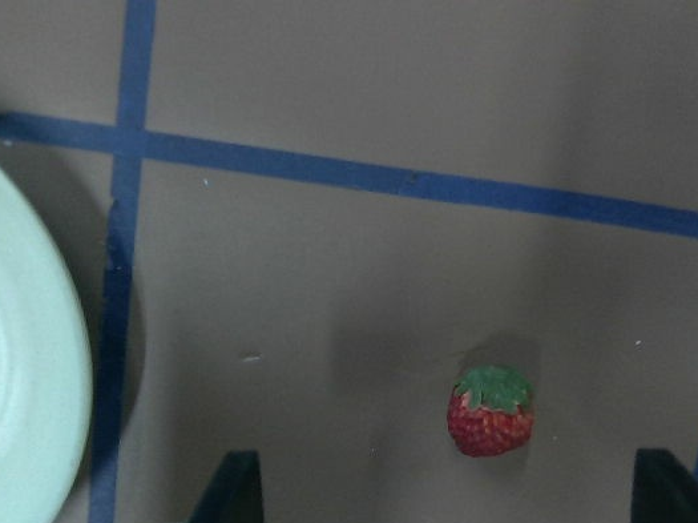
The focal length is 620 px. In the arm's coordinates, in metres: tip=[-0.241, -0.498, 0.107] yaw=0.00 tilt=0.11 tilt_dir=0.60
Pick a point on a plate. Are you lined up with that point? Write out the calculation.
Plate: pixel (27, 358)
Spot straight below the gripper: (416, 387)
Gap right in the image ~ -0.136 m
Gap up in the image ~ 0.018 m
Image right, in the arm's axes = (cos(yaw), sin(yaw)) = (cos(0.00), sin(0.00)) = (1.000, 0.000)
Image up, in the arm's axes = (-sin(yaw), cos(yaw)) = (0.000, 1.000)
Move = gap right * image right + gap up * image up = -0.136 * (1.000, 0.000) + 0.018 * (0.000, 1.000) = (-0.136, 0.018) m
Target = tip + move = (-0.241, -0.498) + (-0.136, 0.018) = (-0.377, -0.480) m
Distance to move = sqrt((-0.136)**2 + 0.018**2) = 0.137 m
Lined up (within 0.02 m)? 0.137 >= 0.02, so no
